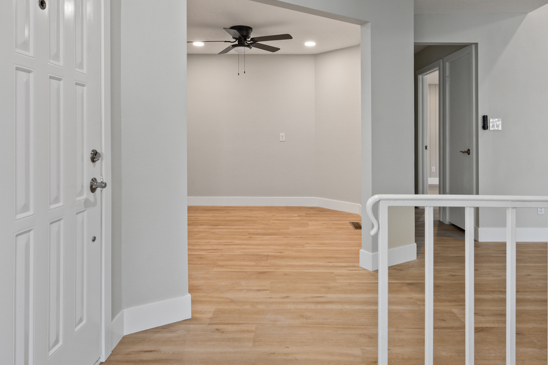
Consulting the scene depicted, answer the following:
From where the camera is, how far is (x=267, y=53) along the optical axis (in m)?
6.13

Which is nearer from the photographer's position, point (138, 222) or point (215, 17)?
point (138, 222)

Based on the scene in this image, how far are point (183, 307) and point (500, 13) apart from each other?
4060 mm

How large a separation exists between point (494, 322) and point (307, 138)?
13.9 ft

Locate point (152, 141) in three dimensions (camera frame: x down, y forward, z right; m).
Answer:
(-0.24, 2.32, -0.66)

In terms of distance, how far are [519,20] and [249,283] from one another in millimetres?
3709

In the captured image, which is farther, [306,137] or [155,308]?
[306,137]

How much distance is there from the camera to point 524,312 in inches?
103

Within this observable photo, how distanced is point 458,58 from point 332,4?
2246mm

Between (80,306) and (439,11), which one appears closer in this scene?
(80,306)

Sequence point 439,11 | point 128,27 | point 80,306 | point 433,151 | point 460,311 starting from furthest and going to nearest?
point 433,151 > point 439,11 > point 460,311 > point 128,27 > point 80,306

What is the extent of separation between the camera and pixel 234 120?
21.0ft

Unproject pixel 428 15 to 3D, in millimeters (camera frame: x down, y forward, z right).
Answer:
(-1739, 4226, 1604)

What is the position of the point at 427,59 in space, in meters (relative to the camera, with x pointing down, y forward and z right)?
(-1.66, 5.55, 2.07)

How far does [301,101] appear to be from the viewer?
634 cm

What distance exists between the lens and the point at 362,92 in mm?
3584

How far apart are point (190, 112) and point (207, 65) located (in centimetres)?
76

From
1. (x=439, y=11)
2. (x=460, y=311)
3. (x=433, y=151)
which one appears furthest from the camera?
(x=433, y=151)

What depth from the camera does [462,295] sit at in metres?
2.93

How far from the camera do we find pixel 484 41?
4.21 meters

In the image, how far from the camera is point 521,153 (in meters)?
4.26

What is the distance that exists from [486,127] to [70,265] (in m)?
3.97

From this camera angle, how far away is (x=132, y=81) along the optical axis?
7.27 ft
